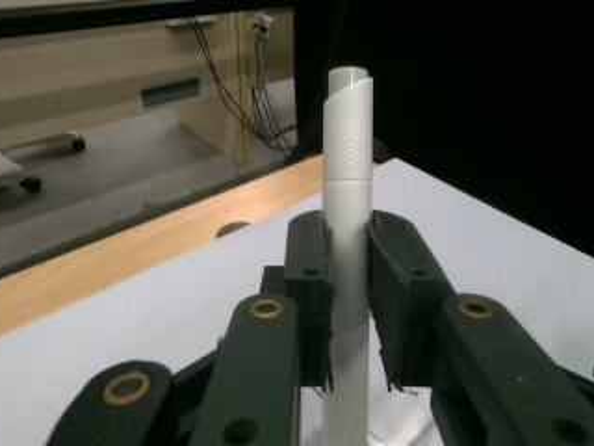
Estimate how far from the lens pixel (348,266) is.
around 9.6 centimeters
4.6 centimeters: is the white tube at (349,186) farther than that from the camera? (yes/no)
yes
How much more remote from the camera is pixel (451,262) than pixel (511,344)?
around 33.6 centimeters
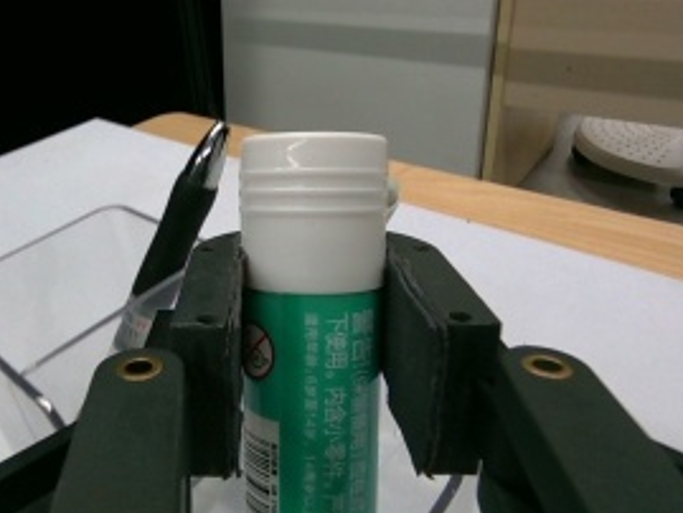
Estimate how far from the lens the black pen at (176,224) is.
around 13.8 centimeters
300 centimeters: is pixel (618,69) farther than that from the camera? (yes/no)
no
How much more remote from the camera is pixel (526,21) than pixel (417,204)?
around 87.9 centimeters
